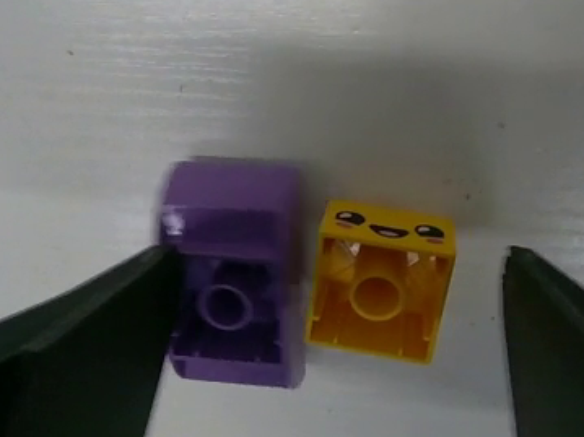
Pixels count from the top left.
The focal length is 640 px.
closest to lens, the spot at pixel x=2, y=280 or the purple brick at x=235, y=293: The purple brick at x=235, y=293
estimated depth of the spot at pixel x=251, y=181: 15.4 cm
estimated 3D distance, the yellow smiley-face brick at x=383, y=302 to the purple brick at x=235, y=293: 3.5 cm
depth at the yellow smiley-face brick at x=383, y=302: 15.2 cm
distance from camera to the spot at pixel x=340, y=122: 15.6 cm
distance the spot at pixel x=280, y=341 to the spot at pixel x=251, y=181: 3.9 cm
